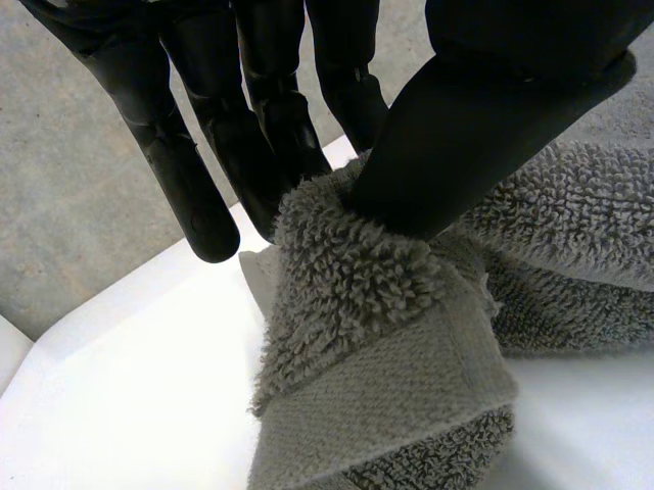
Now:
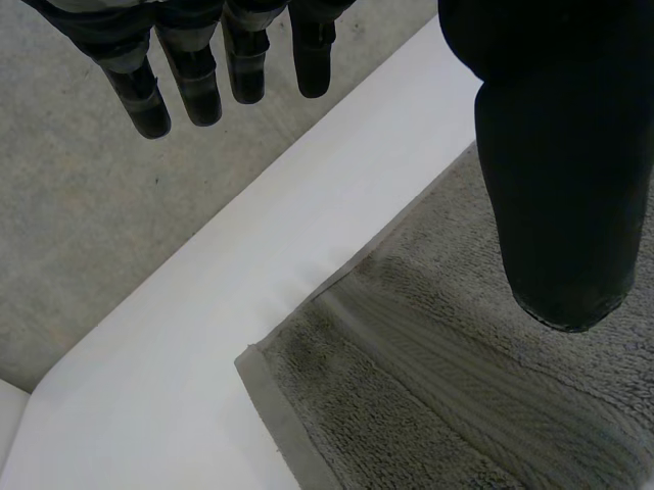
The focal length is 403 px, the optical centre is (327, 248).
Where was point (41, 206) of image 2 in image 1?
[82, 138]
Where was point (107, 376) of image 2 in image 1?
[119, 337]
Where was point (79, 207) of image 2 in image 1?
[122, 147]
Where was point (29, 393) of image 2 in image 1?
[33, 340]
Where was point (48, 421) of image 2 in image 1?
[46, 375]
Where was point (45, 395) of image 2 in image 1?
[49, 346]
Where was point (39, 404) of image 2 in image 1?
[40, 355]
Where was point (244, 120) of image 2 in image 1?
[317, 84]
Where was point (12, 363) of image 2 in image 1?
[22, 305]
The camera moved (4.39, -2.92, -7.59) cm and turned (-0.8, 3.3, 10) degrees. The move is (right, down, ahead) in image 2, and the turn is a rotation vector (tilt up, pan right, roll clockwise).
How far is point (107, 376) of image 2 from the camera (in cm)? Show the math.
In image 1: (119, 337)
Lens distortion: small
With the camera's turn undone = (119, 337) rotated by (0.8, -3.3, -10) degrees = (109, 372)
Parallax in y = 372 - 376 = -4 px, too small to triangulate
Estimated depth ≈ 46.2 cm
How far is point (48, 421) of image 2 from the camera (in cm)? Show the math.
In image 1: (46, 375)
Lens distortion: small
With the camera's turn undone = (46, 375) rotated by (0.8, -3.3, -10) degrees = (39, 425)
Parallax in x = 39 - 48 = -9 px, too small to triangulate
Estimated depth ≈ 47.9 cm
